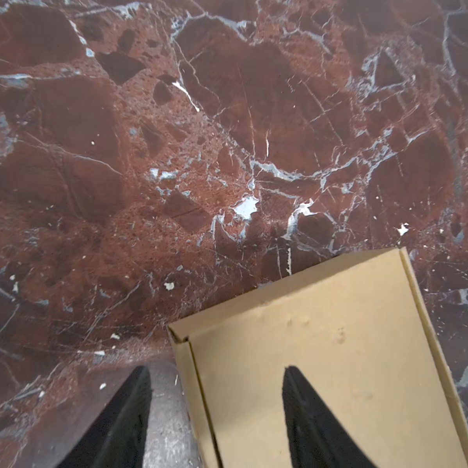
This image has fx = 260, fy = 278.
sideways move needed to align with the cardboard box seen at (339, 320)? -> 6.8 centimetres to the right, approximately.
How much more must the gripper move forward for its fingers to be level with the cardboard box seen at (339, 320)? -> I'd say 4.8 centimetres.
